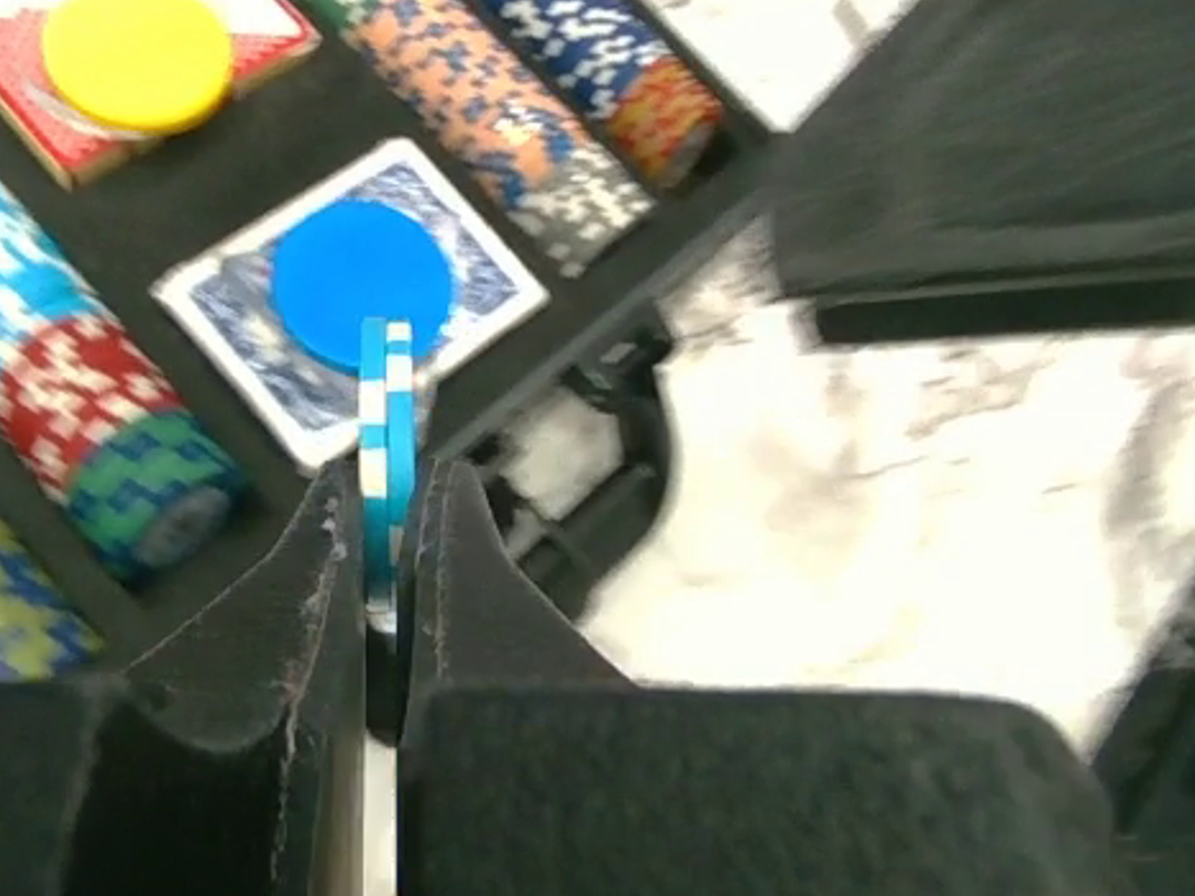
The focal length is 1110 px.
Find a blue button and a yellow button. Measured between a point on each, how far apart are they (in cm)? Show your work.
Blue button: at (362, 259), depth ≈ 29.5 cm
Yellow button: at (134, 42), depth ≈ 30.5 cm
Difference in the image plane ≈ 8.8 cm
Depth difference = 30.5 − 29.5 = 1.0 cm
Total distance = √(difference in the image plane² + depth difference²) = √(8.8² + 1.0²) = 8.9 cm
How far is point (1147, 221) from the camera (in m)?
0.079
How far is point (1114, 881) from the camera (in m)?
0.031
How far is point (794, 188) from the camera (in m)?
0.091
